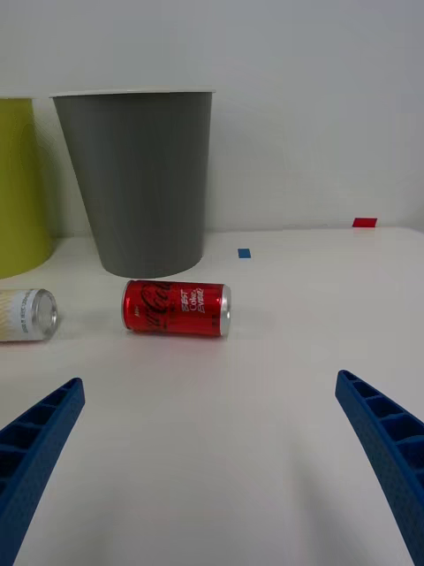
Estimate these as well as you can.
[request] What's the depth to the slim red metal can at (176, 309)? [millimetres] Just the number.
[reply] 335
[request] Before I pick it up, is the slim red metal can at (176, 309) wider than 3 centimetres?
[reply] yes
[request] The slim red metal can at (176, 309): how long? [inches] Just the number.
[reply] 4.2
